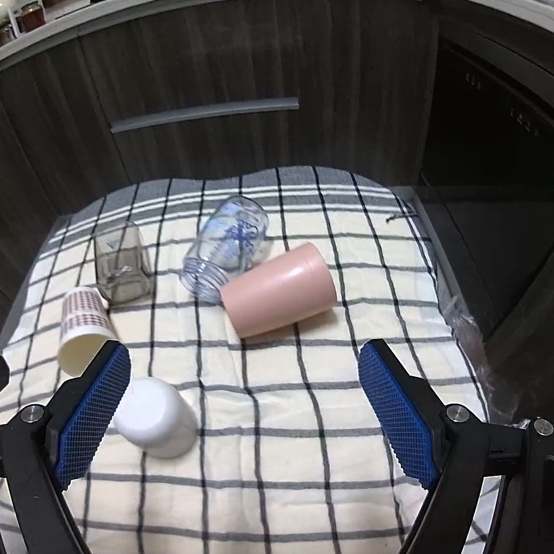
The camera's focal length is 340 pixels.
Hey, how wide's the pink cup at x=292, y=286 in cm?
=> 6.6cm.
Distance from the plain white cup at x=152, y=417 to the pink cup at x=292, y=286 in cm?
=> 17.5cm.
How long is it, the pink cup at x=292, y=286 in cm?
=> 10.6cm.
From where this photo was taken, how far away is the plain white cup at x=152, y=417 in cm?
=> 24.5cm.
